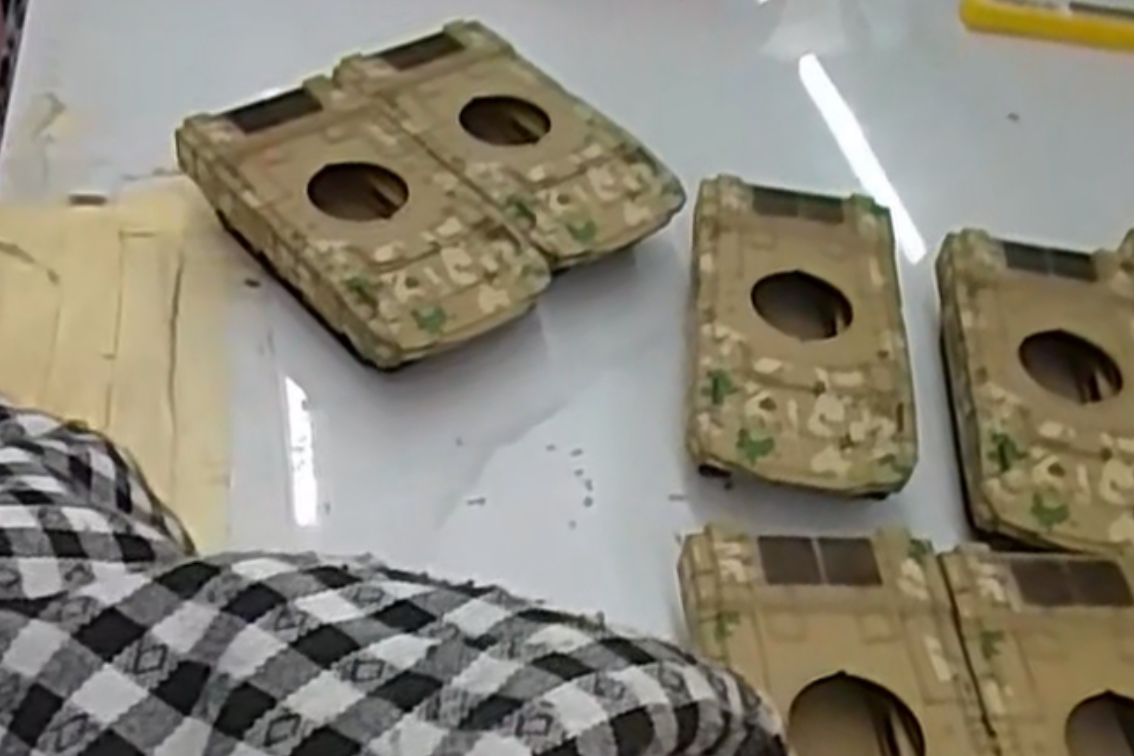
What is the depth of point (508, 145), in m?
0.335
